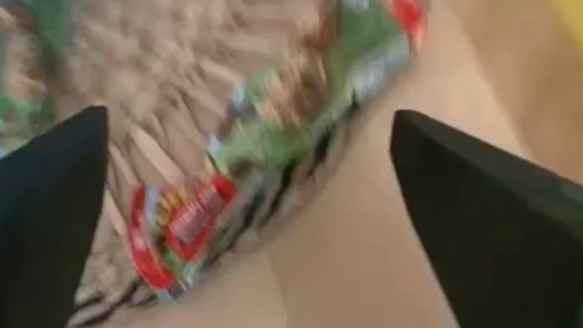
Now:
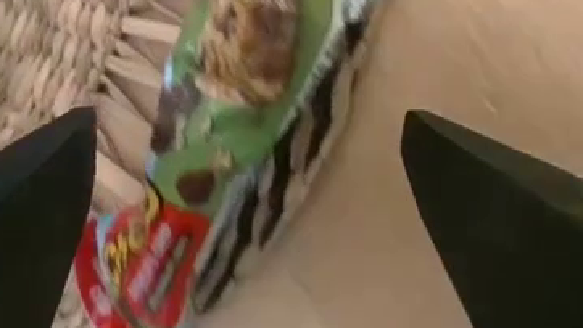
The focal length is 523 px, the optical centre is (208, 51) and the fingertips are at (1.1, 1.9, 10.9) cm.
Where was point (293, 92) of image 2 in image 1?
[313, 129]
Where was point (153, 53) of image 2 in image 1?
[214, 88]
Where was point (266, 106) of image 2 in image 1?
[294, 132]
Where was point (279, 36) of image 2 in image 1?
[316, 91]
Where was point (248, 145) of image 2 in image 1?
[277, 152]
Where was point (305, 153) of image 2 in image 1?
[304, 175]
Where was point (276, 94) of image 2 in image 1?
[302, 126]
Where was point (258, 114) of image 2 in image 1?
[288, 136]
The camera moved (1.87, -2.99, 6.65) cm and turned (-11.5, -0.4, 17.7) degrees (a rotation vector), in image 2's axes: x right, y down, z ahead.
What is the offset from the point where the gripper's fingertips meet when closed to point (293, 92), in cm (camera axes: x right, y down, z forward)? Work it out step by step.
Same point in image 1: (313, 129)
Lens distortion: small
Without the rotation = (313, 129) rotated by (11.5, 0.4, -17.7) degrees = (319, -11)
Disparity in y = -11 - 92 = -103 px
Pixels from centre = -11 - 51 = -62 px
Depth = (focal length * move down - pixels from centre * move ahead) / disparity = (523 * (-2.99) - (-62) * 6.65) / (-103) = (-1563.77 - (-412.3)) / (-103) = -1151.47 / (-103) = 11.2 cm
Right of the camera = (x - centre x) * depth / focal length = (293 - 208) * 11.2 / 523 = 1.8 cm
Down from the camera = (y - centre y) * depth / focal length = (92 - 51) * 11.2 / 523 = 0.9 cm
Offset = (right, down, depth) - fingertips = (1.8, 0.9, 11.2) - (1.1, 1.9, 10.9) = (0.7, -1.0, 0.3) cm
Between the fingers? maybe
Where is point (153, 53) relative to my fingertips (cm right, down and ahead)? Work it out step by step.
Same point in image 1: (214, 88)
Lens distortion: small
Without the rotation = (214, 88) rotated by (11.5, 0.4, -17.7) degrees = (212, -20)
Disparity in y = -20 - 53 = -73 px
Pixels from centre = -20 - 51 = -71 px
Depth = (focal length * move down - pixels from centre * move ahead) / disparity = (523 * (-2.99) - (-71) * 6.65) / (-73) = (-1563.77 - (-472.15)) / (-73) = -1091.62 / (-73) = 15.0 cm
Right of the camera = (x - centre x) * depth / focal length = (153 - 208) * 15.0 / 523 = -1.6 cm
Down from the camera = (y - centre y) * depth / focal length = (53 - 51) * 15.0 / 523 = 0.1 cm
Offset = (right, down, depth) - fingertips = (-1.6, 0.1, 15.0) - (1.1, 1.9, 10.9) = (-2.7, -1.8, 4.1) cm
Between the fingers? no
